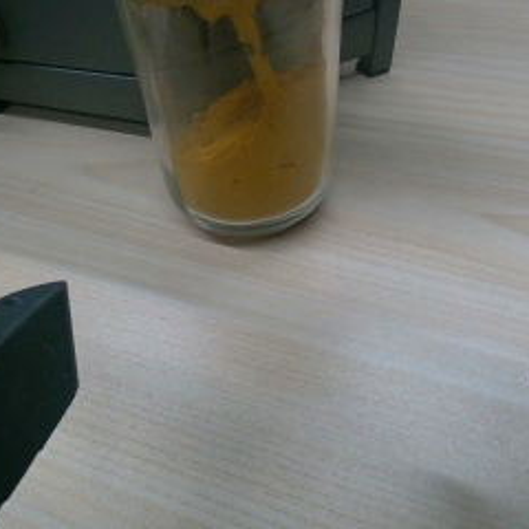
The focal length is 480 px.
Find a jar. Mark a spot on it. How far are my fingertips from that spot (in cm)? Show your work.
Where the fingertips would meet: at (296, 301), depth ≈ 11.2 cm
Jar: at (234, 58), depth ≈ 11.9 cm
Ahead = object depth - fingertip depth = 11.9 - 11.2 = 0.7 cm
Right of the fingertips ≈ -1.5 cm
Down from the fingertips ≈ -6.0 cm
Straight-line distance = sqrt(ahead^2 + right^2 + down^2) = sqrt(0.7^2 + (-1.5)^2 + (-6.0)^2) = 6.2 cm
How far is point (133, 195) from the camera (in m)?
0.185
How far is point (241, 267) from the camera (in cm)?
15.6
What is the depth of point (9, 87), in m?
0.215
